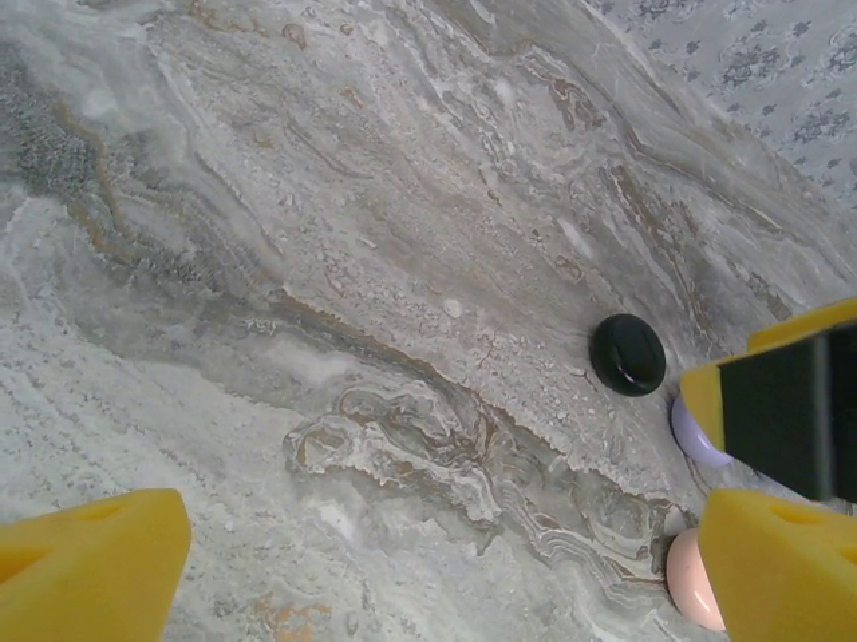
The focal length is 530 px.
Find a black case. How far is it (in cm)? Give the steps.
Pixel: (627, 353)
Edge pixels: (597, 325), (658, 386)
Span in the image = sqrt((658 - 597)**2 + (386 - 325)**2) = 86 px
Physical span ~ 4.8 cm
Depth = focal length * physical span / span in the image = 530 * 4.8 / 86 = 29.6 cm
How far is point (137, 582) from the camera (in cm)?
7.7
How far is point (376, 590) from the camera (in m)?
0.202
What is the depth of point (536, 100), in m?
0.363
